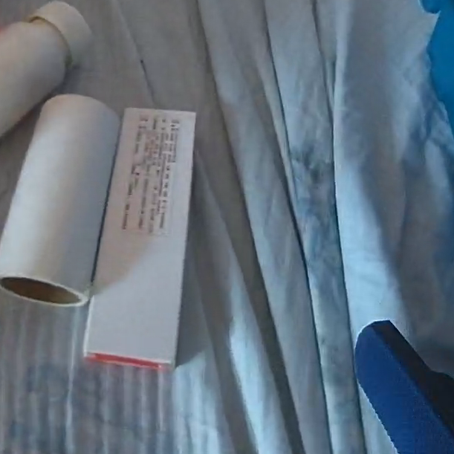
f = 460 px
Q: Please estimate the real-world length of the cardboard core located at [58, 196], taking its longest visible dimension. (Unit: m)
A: 0.106 m.
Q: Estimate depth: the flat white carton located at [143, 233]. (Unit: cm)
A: 22.1 cm.
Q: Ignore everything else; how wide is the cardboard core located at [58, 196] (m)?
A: 0.044 m.
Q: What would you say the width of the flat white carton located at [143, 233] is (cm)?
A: 4.0 cm.
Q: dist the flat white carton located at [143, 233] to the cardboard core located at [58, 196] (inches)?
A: 1.8 in.
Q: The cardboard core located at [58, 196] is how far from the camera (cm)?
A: 21.2 cm.
